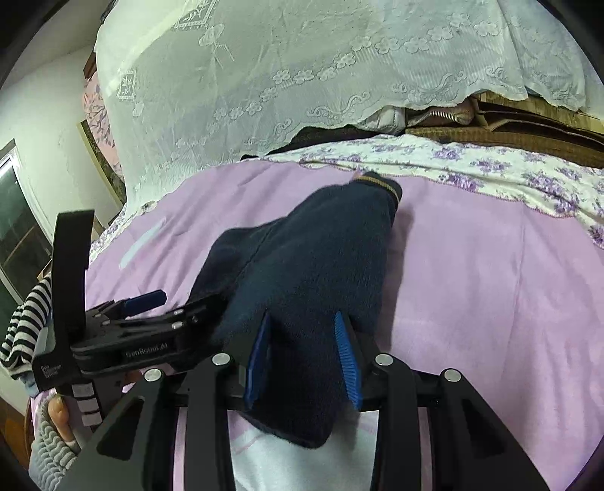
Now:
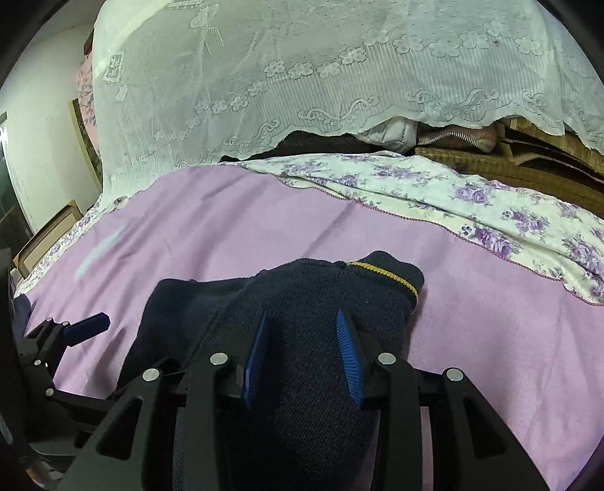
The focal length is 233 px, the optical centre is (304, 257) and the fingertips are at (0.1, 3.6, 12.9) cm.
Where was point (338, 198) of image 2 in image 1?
[347, 170]
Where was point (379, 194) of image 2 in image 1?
[378, 163]
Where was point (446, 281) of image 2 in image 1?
[427, 209]
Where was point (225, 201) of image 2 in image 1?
[258, 185]
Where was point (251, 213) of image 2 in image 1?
[281, 190]
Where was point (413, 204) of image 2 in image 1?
[403, 166]
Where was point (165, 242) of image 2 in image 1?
[213, 218]
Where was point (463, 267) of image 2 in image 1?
[440, 200]
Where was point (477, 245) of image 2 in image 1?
[450, 185]
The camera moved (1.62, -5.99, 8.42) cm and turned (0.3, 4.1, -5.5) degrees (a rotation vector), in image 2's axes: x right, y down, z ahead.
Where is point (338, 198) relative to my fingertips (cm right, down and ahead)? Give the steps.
Same point in image 1: (347, 170)
Lens distortion: too large to triangulate
Depth by eye: about 26.6 cm
Right of the camera: about 4.1 cm
Down from the camera: about -6.9 cm
Offset = (right, down, depth) - fingertips = (4.1, -6.9, 26.6) - (0.1, 3.6, 12.9) = (4.0, -10.5, 13.7) cm
Between the fingers? no
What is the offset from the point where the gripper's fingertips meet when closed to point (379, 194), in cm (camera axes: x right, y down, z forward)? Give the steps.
Same point in image 1: (378, 163)
Lens distortion: too large to triangulate
Depth by eye: about 25.0 cm
Right of the camera: about 8.7 cm
Down from the camera: about -7.1 cm
Offset = (right, down, depth) - fingertips = (8.7, -7.1, 25.0) - (0.1, 3.6, 12.9) = (8.6, -10.7, 12.1) cm
Between the fingers? no
